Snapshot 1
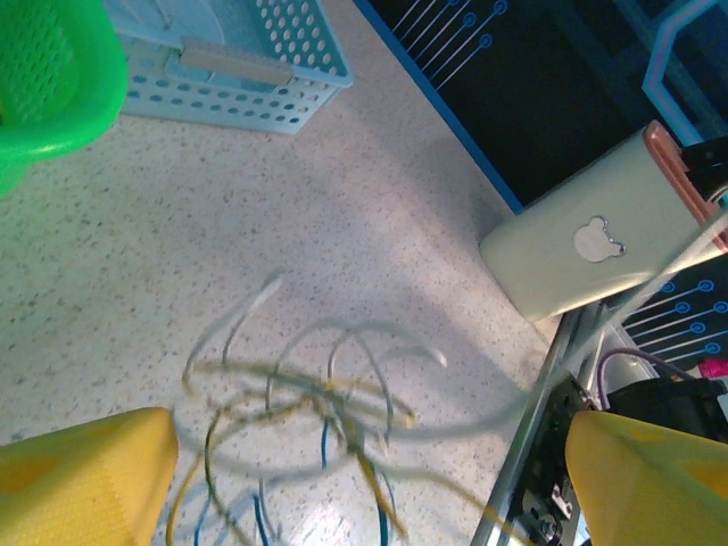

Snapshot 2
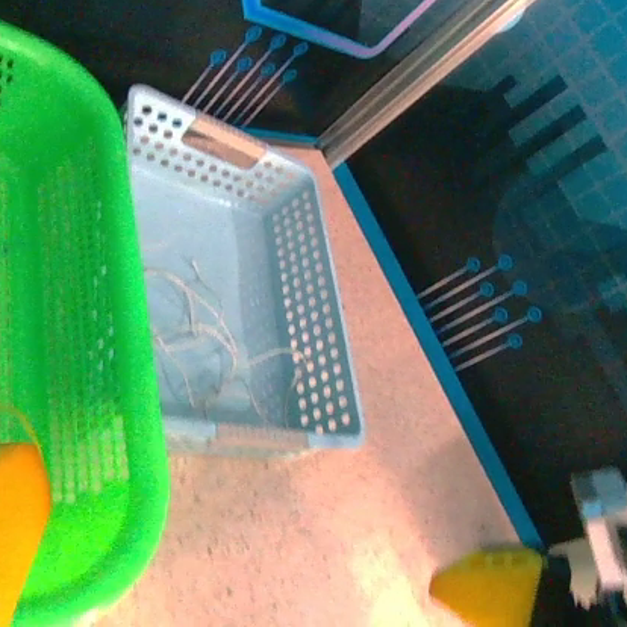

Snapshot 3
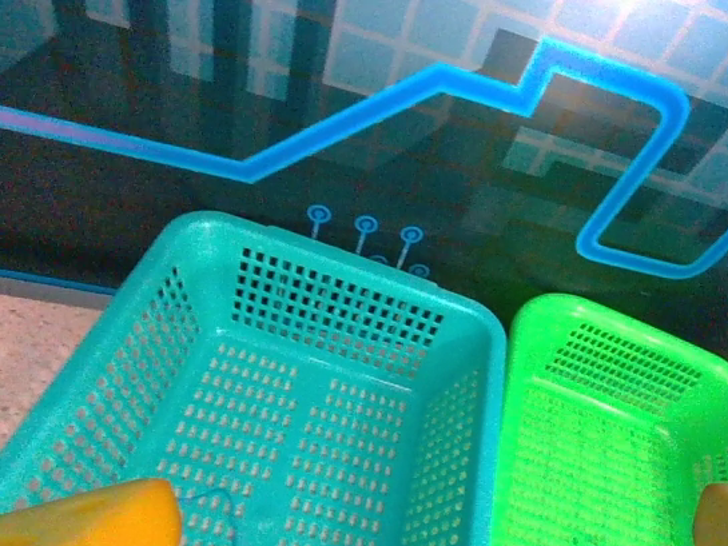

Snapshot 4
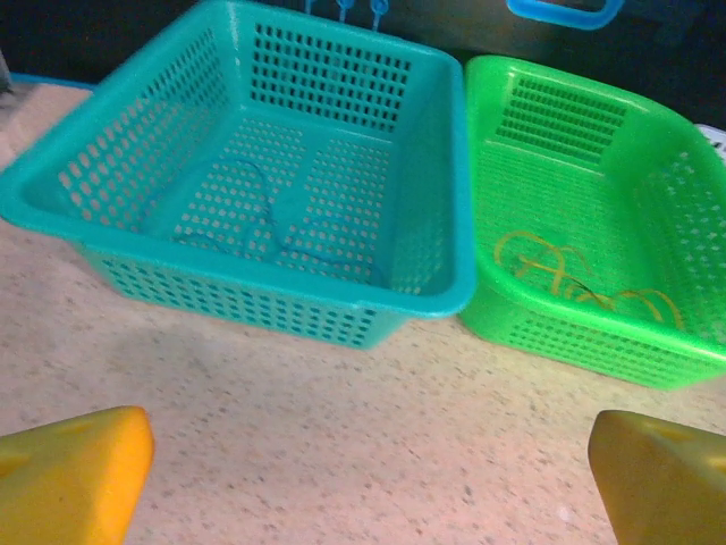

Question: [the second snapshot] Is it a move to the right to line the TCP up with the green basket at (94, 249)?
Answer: no

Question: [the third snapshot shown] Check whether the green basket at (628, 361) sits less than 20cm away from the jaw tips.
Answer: no

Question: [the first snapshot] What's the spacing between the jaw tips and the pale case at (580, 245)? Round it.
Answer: It's 42cm.

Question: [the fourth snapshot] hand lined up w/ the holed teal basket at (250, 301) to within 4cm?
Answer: no

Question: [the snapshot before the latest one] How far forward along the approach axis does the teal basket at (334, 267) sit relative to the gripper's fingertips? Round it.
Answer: 31cm or so.

